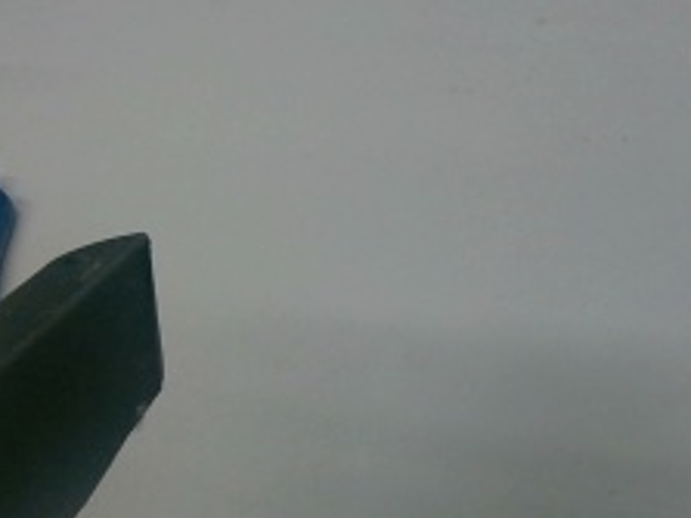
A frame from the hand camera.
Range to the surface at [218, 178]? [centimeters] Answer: 23.4 cm
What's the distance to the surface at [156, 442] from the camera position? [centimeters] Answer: 17.9 cm
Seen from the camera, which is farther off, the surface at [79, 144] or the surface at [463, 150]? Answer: The surface at [79, 144]
